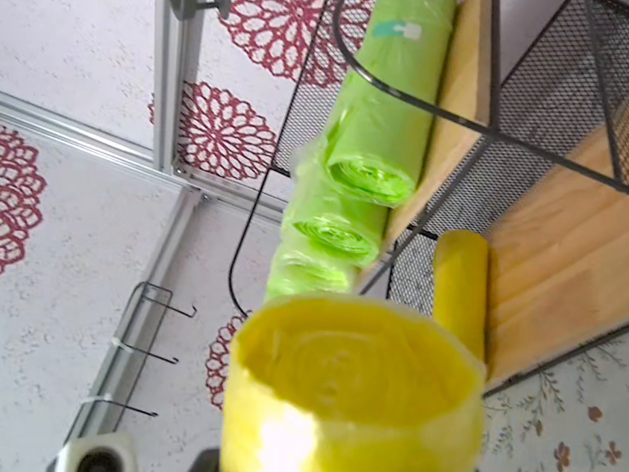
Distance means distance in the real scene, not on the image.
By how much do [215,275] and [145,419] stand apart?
0.713ft

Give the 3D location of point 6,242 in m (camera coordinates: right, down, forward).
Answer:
(-0.462, 0.005, 0.771)

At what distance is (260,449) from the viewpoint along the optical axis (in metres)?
0.073

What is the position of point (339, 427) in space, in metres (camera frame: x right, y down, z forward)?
(0.003, 0.023, 0.067)

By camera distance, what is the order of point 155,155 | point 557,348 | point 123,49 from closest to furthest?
1. point 557,348
2. point 123,49
3. point 155,155

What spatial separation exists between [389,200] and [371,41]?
0.088 m

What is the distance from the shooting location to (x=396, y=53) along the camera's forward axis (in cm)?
27.4

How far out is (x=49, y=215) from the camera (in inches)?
31.53

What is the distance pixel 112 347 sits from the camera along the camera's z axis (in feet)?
2.418

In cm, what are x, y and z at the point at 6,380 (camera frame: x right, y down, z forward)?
(-41.5, 17.8, 70.6)

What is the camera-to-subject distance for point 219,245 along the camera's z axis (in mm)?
849

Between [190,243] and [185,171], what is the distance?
0.123 m

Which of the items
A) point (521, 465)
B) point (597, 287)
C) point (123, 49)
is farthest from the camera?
point (123, 49)

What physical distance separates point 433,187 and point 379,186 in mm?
38

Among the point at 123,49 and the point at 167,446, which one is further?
the point at 167,446

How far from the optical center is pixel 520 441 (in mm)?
395

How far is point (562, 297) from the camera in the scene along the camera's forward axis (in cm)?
36.9

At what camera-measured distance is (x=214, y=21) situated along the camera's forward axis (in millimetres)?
602

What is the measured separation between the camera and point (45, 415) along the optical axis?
0.703 m

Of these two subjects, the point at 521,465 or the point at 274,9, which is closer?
the point at 521,465

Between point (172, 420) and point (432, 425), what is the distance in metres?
0.735

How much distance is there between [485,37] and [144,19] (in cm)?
50.5

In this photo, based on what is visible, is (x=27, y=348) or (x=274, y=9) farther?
(x=27, y=348)
